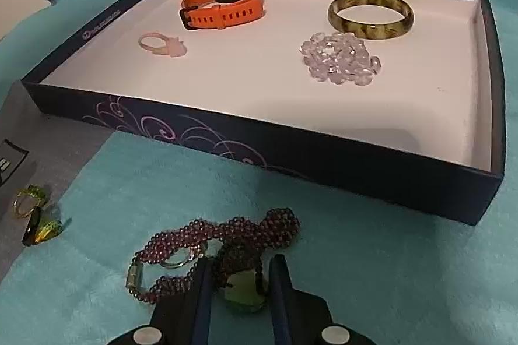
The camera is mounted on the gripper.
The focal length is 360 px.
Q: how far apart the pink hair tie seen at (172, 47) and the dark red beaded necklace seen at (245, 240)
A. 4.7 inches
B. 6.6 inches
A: B
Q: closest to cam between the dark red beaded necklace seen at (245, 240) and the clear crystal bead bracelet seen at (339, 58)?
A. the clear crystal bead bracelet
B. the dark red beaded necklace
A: B
